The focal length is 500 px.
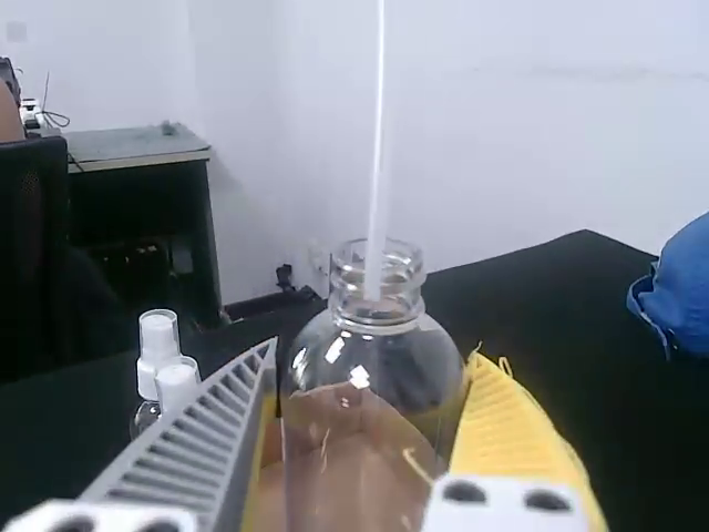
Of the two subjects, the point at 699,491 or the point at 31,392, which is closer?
the point at 699,491

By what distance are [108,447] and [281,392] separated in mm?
328

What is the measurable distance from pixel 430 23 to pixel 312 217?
0.661 m

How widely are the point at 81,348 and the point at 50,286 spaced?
118 mm

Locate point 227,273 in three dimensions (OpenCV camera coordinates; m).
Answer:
(-0.375, 0.047, 1.665)

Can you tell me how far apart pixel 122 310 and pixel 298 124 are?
0.769 metres

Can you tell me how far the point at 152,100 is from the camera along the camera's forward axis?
1596 mm

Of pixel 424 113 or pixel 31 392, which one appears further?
pixel 424 113

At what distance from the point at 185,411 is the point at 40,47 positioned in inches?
68.63

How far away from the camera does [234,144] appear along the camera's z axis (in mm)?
1566

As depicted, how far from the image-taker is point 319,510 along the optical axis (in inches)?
4.58

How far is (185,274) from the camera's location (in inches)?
63.86

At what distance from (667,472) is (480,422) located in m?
0.321

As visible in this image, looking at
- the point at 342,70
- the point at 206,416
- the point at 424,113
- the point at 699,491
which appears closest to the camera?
the point at 206,416

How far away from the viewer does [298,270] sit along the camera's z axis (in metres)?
1.585

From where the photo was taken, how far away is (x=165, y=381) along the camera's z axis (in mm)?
210

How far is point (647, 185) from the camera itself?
633mm

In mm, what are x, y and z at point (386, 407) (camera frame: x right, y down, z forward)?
(10, 31, 107)

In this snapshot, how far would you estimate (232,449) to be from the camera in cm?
9.2

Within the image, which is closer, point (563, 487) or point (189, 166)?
point (563, 487)

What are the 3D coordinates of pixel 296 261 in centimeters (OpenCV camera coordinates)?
(-14.1, 0.7, 158.8)

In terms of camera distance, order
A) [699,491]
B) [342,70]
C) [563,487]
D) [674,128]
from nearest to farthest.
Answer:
[563,487] → [699,491] → [674,128] → [342,70]

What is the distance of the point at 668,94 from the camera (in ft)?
1.945
